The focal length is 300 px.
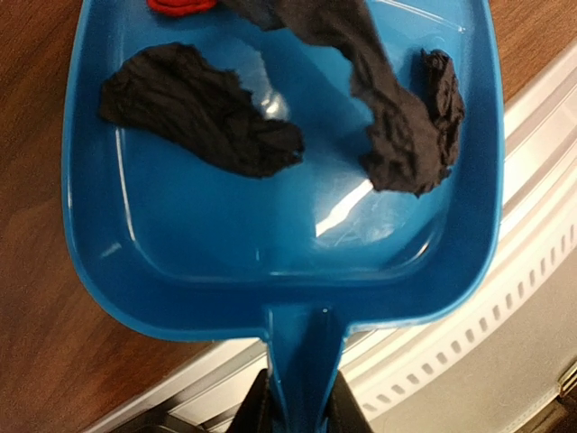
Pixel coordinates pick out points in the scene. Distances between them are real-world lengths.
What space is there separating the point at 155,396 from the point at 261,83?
15.6 centimetres

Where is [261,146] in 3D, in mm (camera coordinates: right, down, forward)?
(-8, -19, 70)

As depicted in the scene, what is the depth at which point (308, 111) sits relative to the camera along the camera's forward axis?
0.082m

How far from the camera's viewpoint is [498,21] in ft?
0.282

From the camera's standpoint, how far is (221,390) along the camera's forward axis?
137 millimetres

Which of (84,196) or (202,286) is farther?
(202,286)

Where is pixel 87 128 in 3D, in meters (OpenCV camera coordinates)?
(-0.051, -0.024, 0.060)

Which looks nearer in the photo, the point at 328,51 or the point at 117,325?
the point at 328,51

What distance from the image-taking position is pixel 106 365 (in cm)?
11.9

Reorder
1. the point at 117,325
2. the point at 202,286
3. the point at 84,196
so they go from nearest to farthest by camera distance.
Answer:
the point at 84,196 → the point at 202,286 → the point at 117,325

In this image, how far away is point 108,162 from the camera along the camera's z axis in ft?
0.235

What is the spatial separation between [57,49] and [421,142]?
0.114 m

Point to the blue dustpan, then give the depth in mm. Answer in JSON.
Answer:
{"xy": [271, 226], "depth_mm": 87}

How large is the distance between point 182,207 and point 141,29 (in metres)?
0.054

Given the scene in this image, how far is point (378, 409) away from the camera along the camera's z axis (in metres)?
0.170

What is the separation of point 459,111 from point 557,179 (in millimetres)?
105

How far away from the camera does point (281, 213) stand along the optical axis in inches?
3.42

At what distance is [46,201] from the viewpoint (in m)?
0.083
